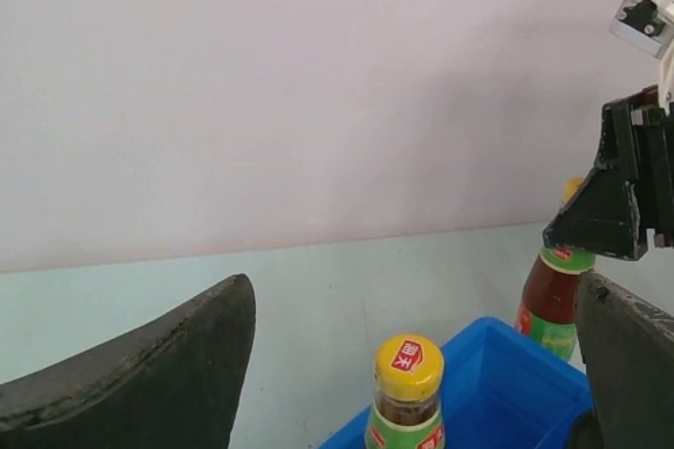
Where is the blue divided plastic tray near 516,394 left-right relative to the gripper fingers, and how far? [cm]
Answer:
Right: 7.6 centimetres
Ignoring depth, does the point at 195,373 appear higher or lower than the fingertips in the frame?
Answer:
Lower
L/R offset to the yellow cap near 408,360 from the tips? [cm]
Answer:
Left: 0.4 centimetres
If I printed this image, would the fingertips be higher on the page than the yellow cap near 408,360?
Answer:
Yes
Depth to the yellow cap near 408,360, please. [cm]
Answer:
27.1 centimetres
